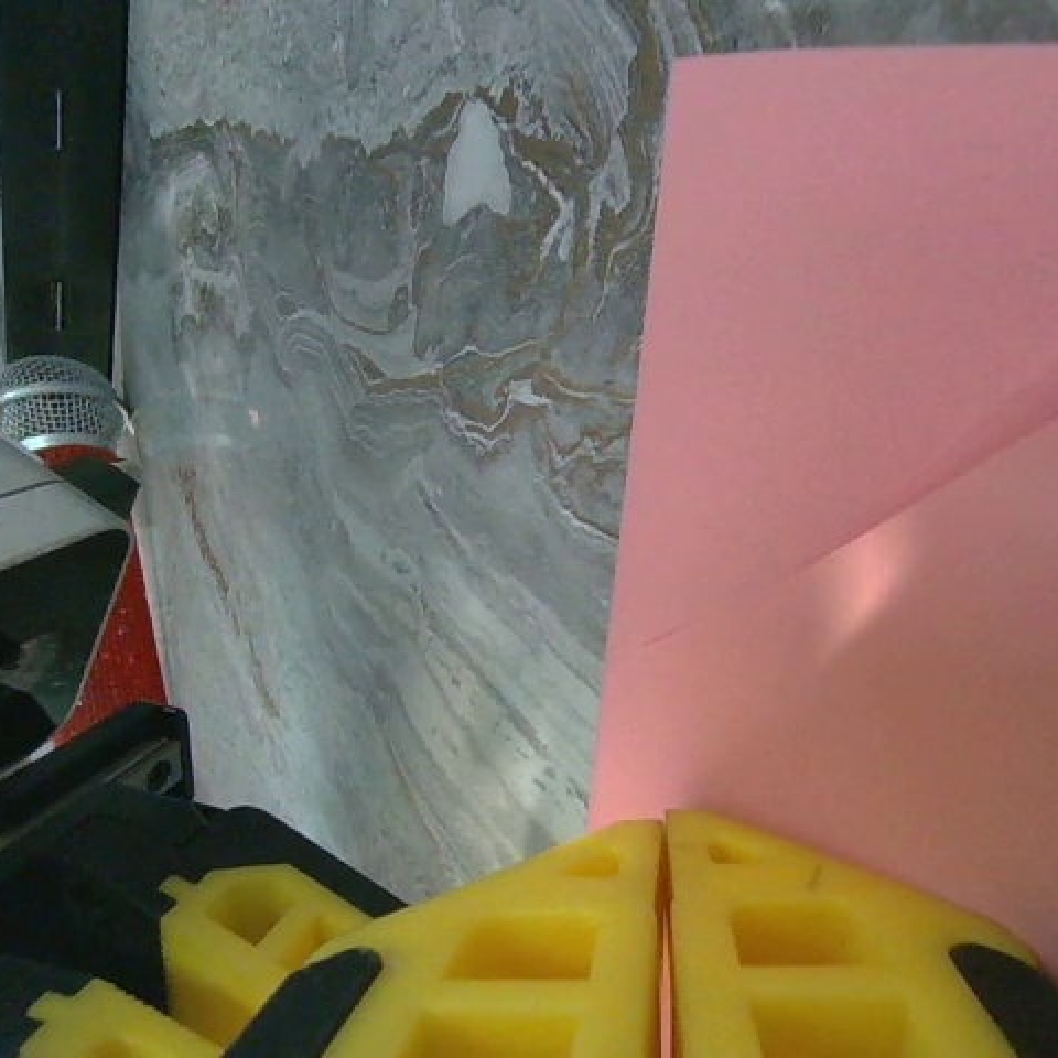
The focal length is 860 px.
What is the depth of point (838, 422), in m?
0.075
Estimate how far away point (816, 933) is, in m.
0.072
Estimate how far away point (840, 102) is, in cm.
7.3
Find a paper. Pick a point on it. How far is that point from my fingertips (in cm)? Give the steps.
Where the fingertips would meet: at (667, 855), depth ≈ 9.3 cm
Paper: at (986, 611), depth ≈ 6.5 cm
Forward = object depth - fingertip depth = 6.5 - 9.3 = -2.8 cm
Right of the fingertips ≈ 2.4 cm
Down from the fingertips ≈ -2.9 cm
Total distance = sqrt(forward^2 + right^2 + down^2) = sqrt((-2.8)^2 + 2.4^2 + (-2.9)^2) = 4.7 cm
